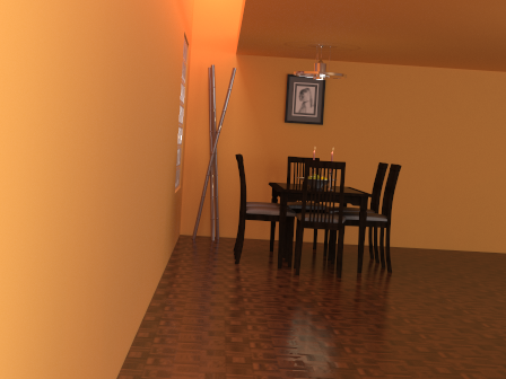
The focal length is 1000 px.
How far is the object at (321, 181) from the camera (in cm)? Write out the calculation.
Edge pixels: (293, 183), (336, 183)
Real span ≈ 32.8 cm
Span in pixels = 336 − 293 = 43 px
Distance = focal length × real span ÷ span in pixels = 1000 × 32.8 ÷ 43 = 762.8 cm
